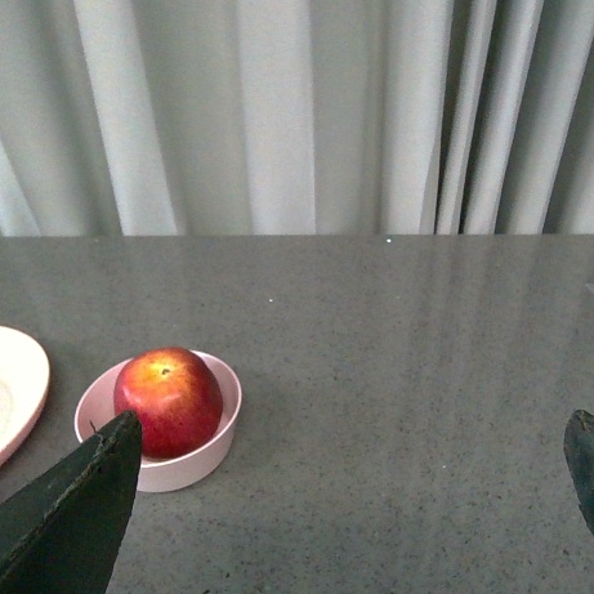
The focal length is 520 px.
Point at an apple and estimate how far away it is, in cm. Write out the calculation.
Location: (165, 384)
Edge pixels: (139, 355), (200, 447)
Size in the image = √((200 - 139)² + (447 - 355)²) = 110 px
True size ≈ 7.9 cm
Distance from the camera = focal length × true size / size in the image = 520 × 7.9 / 110 = 37.3 cm
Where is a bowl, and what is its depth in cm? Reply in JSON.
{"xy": [172, 474], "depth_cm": 35.3}
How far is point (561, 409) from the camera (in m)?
0.433
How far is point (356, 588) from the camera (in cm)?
30.5
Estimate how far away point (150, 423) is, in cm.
34.5
